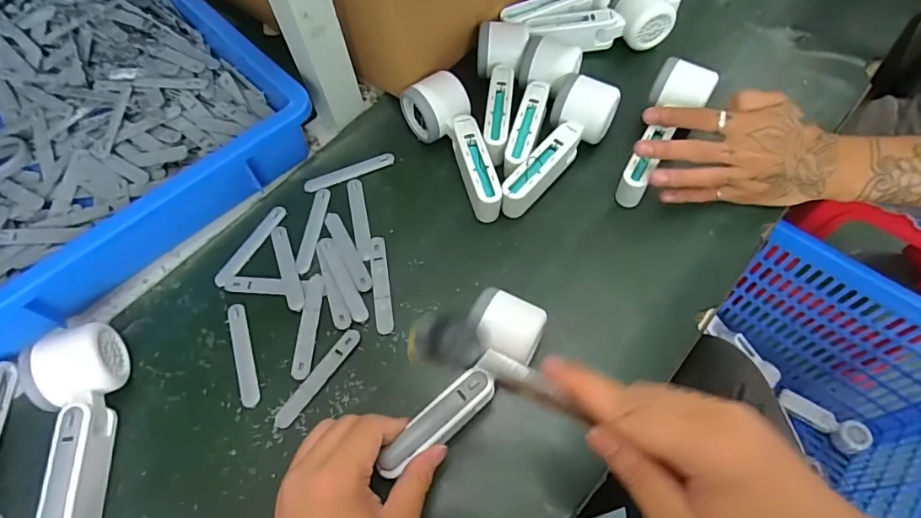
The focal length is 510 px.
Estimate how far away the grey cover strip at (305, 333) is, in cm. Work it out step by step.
Edge pixels: (315, 274), (300, 380)
Actual size ~ 9.5 cm
Apparent size = sqrt((315 - 300)**2 + (380 - 274)**2) = 107 px
Depth = focal length * actual size / apparent size = 510 * 9.5 / 107 = 45.3 cm
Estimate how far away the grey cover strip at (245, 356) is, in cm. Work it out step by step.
Edge pixels: (234, 304), (252, 408)
Actual size ~ 9.2 cm
Apparent size = sqrt((252 - 234)**2 + (408 - 304)**2) = 106 px
Depth = focal length * actual size / apparent size = 510 * 9.2 / 106 = 44.3 cm
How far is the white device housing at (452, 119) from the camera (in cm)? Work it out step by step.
Edge pixels: (422, 79), (494, 221)
Actual size ~ 16.0 cm
Apparent size = sqrt((494 - 422)**2 + (221 - 79)**2) = 159 px
Depth = focal length * actual size / apparent size = 510 * 16.0 / 159 = 51.3 cm
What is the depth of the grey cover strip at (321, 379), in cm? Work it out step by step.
Edge pixels: (357, 331), (275, 428)
Actual size ~ 10.8 cm
Apparent size = sqrt((357 - 275)**2 + (428 - 331)**2) = 127 px
Depth = focal length * actual size / apparent size = 510 * 10.8 / 127 = 43.4 cm
